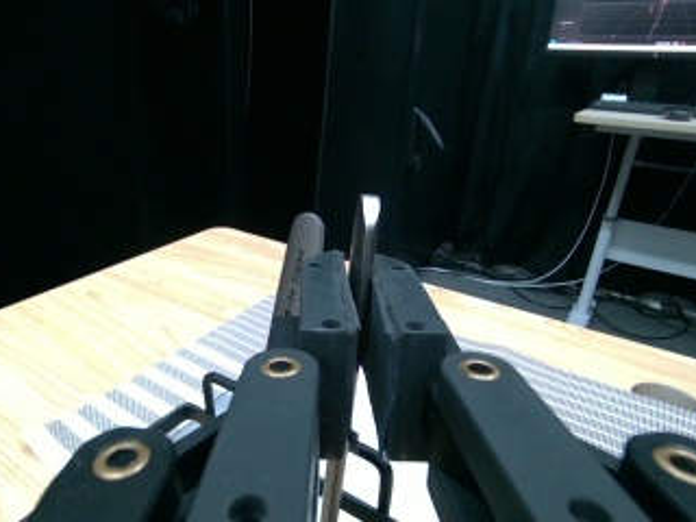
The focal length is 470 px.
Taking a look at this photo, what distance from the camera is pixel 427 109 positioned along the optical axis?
162.6 cm

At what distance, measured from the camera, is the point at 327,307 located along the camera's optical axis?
0.084 meters

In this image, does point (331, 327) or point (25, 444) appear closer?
point (331, 327)

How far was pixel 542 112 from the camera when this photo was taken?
1879 millimetres

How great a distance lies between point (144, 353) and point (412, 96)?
1.283m

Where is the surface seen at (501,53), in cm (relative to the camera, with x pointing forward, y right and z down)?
(191.2, 60.2, -82.2)

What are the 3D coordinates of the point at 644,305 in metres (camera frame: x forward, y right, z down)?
(1.866, 1.118, 0.169)

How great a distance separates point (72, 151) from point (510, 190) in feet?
5.311

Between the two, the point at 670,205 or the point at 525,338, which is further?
the point at 670,205

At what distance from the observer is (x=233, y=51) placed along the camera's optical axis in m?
1.366

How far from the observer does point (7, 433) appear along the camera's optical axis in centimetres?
30.0

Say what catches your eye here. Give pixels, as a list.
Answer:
- thin metal utensil handle [366,233]

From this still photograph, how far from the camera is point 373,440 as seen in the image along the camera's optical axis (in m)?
0.316

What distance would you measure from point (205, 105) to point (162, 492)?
1.538 meters

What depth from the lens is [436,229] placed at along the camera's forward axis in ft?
6.828

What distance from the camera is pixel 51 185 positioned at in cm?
113.2

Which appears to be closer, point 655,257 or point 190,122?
point 190,122

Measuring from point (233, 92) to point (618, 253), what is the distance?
4.468ft
